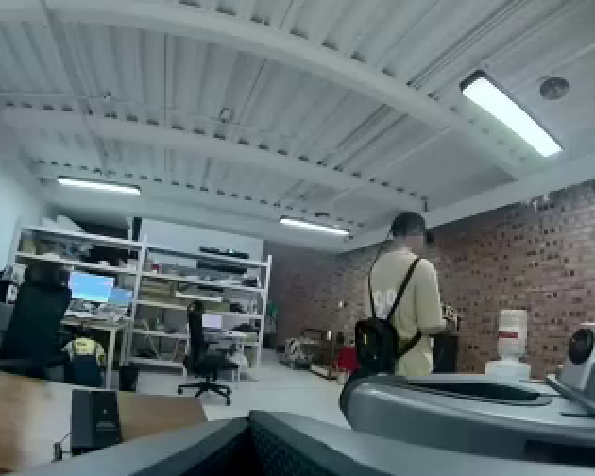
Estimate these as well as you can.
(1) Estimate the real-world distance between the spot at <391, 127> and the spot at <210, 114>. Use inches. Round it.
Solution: 69 inches
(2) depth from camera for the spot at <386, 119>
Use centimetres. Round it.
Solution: 260 centimetres
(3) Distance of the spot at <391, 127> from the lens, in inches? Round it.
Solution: 106 inches
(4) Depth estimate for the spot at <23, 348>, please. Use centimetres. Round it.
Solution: 106 centimetres
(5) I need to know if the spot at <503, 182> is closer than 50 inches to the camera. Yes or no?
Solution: No
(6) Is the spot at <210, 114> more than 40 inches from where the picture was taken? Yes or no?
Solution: Yes
